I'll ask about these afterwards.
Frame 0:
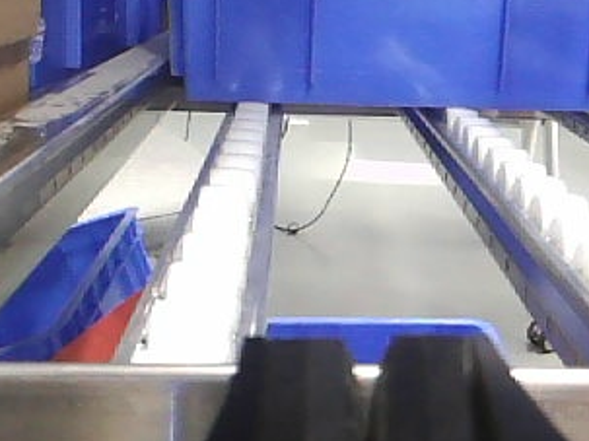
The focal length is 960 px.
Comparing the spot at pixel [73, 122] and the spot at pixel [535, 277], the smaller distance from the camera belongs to the spot at pixel [535, 277].
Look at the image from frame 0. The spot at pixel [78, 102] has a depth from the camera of 22.7 in.
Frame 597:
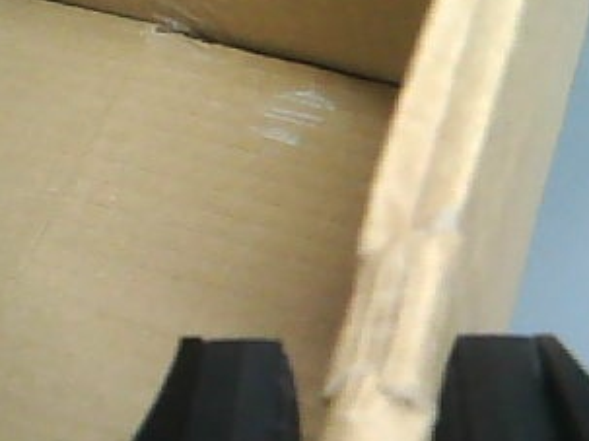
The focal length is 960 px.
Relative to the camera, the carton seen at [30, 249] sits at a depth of 12.5 in.
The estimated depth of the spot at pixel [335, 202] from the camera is 13.9 in.
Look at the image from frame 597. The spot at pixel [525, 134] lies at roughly 6.0 in from the camera.
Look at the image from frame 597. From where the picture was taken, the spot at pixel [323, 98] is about 13.0 in away.
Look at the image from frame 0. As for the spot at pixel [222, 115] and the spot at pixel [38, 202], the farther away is the spot at pixel [222, 115].
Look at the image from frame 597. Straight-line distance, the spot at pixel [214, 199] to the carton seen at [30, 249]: 2.4 in.
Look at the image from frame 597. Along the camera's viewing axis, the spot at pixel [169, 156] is 12.9 in out.
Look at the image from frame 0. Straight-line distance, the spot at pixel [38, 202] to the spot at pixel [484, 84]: 14.3 in.
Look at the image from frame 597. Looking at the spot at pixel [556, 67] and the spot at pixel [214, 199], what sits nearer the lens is the spot at pixel [556, 67].
